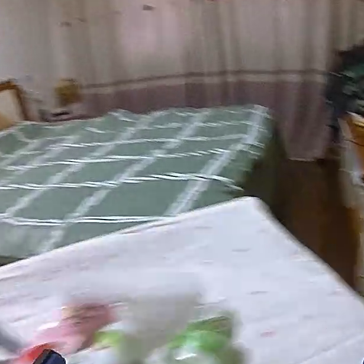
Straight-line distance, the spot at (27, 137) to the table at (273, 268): 7.7 feet.
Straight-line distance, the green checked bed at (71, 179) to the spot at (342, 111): 5.5 feet.
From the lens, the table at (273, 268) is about 1.4 feet away.
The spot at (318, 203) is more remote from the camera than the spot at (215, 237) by 5.8 feet.
